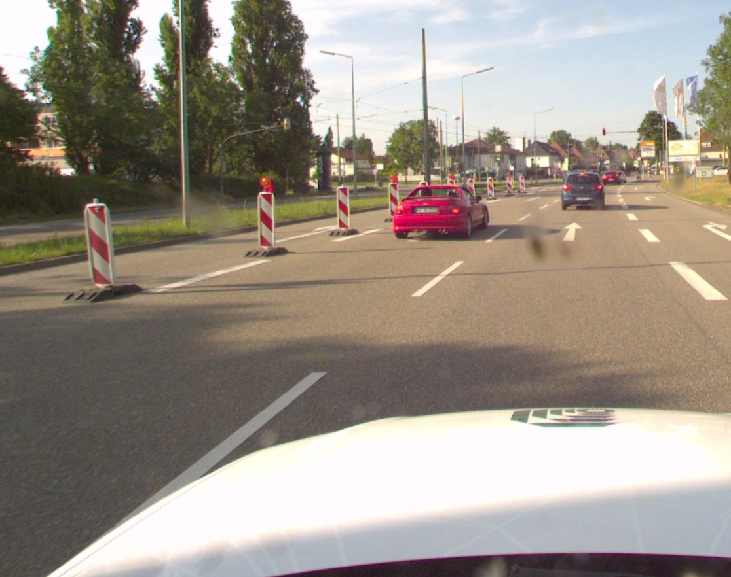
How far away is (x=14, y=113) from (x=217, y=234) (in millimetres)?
27786

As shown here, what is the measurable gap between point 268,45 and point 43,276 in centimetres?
6647

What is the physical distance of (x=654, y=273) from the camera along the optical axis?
8648mm

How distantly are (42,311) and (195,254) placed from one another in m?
5.24

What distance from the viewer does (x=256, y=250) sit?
43.4ft

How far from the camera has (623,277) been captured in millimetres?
8490

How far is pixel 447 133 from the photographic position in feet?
218

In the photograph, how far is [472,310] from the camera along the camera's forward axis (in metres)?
7.19

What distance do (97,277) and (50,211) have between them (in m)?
28.9

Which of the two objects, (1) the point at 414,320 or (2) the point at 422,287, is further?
(2) the point at 422,287

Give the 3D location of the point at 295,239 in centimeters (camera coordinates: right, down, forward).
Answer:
(-146, -117, 1613)

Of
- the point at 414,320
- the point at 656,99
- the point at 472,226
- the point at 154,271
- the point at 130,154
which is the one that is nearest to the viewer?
the point at 414,320

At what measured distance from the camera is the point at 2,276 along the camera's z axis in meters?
12.1

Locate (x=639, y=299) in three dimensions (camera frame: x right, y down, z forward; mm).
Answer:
(3204, 200, 7108)

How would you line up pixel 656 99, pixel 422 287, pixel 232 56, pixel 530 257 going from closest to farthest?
pixel 422 287, pixel 530 257, pixel 656 99, pixel 232 56

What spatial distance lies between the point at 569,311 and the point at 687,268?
3332mm

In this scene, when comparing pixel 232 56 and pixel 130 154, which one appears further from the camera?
pixel 232 56

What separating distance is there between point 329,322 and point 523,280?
307 cm

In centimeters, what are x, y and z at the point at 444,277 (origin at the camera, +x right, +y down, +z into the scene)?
(119, -14, 948)

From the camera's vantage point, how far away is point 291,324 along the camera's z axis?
23.3 feet

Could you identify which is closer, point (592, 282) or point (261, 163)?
point (592, 282)

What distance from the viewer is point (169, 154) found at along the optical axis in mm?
48143

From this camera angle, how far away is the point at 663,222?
656 inches
